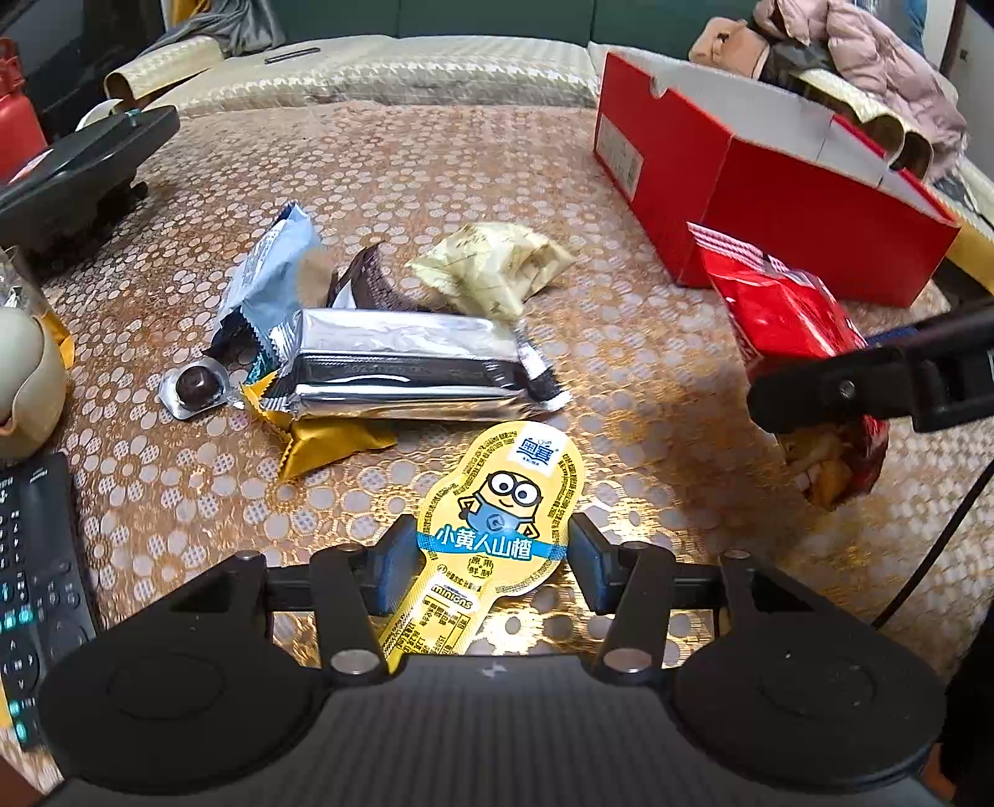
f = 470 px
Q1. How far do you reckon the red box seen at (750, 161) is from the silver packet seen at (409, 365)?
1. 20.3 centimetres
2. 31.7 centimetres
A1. 1

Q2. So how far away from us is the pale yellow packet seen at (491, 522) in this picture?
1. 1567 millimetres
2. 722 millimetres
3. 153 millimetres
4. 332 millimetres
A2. 3

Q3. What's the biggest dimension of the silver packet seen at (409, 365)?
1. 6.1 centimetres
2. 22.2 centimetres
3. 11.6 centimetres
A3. 3

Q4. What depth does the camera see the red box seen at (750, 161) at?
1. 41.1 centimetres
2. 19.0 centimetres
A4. 2

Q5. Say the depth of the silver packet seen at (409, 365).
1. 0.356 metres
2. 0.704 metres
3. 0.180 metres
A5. 3

